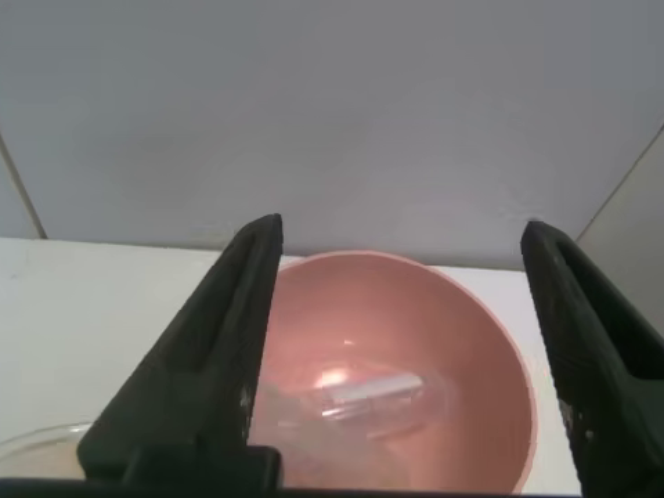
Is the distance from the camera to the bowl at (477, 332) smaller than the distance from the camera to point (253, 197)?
yes
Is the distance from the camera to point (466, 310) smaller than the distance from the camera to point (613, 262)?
yes
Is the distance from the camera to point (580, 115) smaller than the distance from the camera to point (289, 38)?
no
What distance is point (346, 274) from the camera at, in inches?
9.8 inches
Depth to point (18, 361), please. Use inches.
10.2 inches
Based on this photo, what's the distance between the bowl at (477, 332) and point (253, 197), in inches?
6.5 inches
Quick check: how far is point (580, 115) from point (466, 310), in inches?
5.7 inches
